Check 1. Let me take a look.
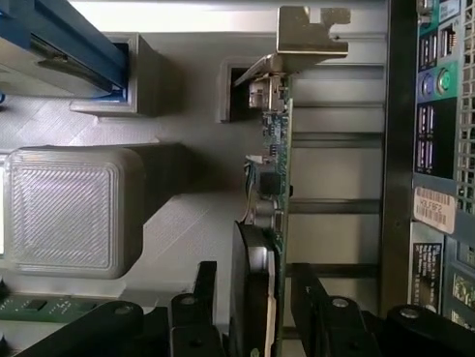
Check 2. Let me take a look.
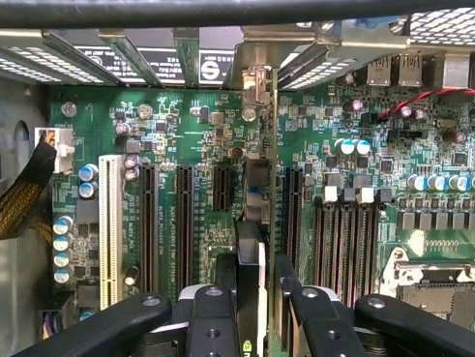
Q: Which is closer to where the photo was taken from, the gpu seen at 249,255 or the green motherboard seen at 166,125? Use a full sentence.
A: Between the gpu seen at 249,255 and the green motherboard seen at 166,125, the one that comes first in depth is the gpu.
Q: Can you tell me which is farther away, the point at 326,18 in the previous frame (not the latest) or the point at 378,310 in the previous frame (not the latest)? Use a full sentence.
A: Comparing how far the point at 326,18 in the previous frame (not the latest) and the point at 378,310 in the previous frame (not the latest) are from the camera, the farther is the point at 378,310 in the previous frame (not the latest).
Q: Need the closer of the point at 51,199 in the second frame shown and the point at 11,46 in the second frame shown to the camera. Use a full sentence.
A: Weighing the point at 51,199 in the second frame shown against the point at 11,46 in the second frame shown for camera distance, the nearer is the point at 11,46 in the second frame shown.
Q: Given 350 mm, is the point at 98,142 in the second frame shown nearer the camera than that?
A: yes
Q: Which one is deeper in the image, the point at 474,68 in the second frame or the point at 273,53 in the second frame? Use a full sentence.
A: Of the point at 273,53 in the second frame and the point at 474,68 in the second frame, the camera is farther from the point at 474,68 in the second frame.
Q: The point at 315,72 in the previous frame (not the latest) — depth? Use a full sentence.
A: Along the camera's viewing axis, the point at 315,72 in the previous frame (not the latest) is 223 mm out.
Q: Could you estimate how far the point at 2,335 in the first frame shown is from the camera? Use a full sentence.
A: The point at 2,335 in the first frame shown is at a depth of 227 mm.
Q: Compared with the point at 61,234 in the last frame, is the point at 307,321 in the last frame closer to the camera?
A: yes
